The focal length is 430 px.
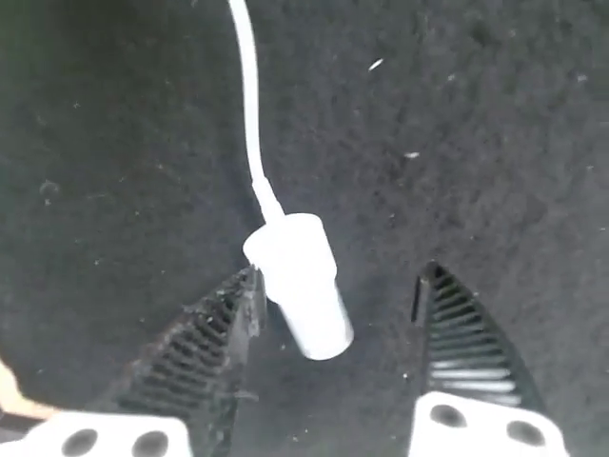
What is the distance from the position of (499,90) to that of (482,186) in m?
0.028

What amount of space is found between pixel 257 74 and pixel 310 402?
0.383 feet

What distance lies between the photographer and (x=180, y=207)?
5.12 inches

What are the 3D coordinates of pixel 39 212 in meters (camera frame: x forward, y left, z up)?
(0.128, 0.081, 0.005)

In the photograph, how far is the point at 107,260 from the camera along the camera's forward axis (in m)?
0.135

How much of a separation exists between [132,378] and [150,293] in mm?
54

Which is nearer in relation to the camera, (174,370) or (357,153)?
(174,370)

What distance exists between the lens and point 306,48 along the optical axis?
116mm

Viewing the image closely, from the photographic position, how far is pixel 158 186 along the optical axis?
127 millimetres

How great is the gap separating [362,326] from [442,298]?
4.6 cm

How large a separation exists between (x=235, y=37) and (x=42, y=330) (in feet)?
0.370

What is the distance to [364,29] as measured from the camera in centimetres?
11.5

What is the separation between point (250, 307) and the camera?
0.120 metres

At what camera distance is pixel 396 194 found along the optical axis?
0.134 m

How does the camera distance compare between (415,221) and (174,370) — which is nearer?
(174,370)

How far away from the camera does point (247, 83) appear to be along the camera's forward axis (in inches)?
4.66

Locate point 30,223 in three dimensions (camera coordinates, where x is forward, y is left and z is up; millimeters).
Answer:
(129, 84, 2)

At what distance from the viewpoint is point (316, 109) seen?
0.123 metres

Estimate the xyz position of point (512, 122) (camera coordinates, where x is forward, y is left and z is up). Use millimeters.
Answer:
(127, -59, 31)
